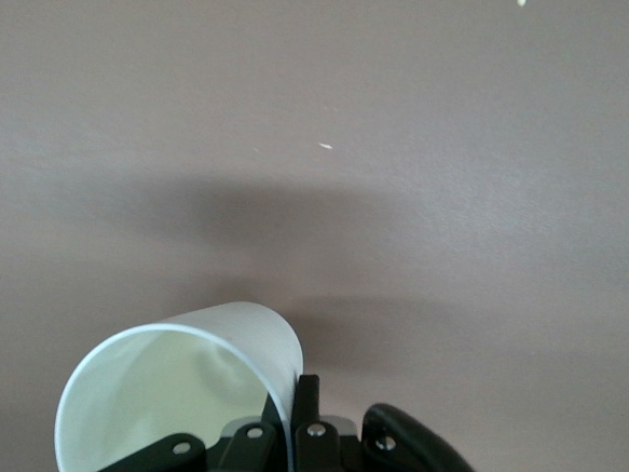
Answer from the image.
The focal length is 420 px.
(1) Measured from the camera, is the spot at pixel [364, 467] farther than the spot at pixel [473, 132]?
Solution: no
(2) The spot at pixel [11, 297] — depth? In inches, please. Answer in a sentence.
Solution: The camera is 10.2 in from the spot at pixel [11, 297].
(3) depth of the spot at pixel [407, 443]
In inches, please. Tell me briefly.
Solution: 4.1 in or so.
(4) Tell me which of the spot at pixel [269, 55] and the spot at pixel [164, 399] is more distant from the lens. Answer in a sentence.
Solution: The spot at pixel [269, 55], it's more distant.
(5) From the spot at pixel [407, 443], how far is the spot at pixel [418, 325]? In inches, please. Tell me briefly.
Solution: Around 5.2 in, point to point.
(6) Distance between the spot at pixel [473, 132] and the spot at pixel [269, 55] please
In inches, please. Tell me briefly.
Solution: approx 4.7 in
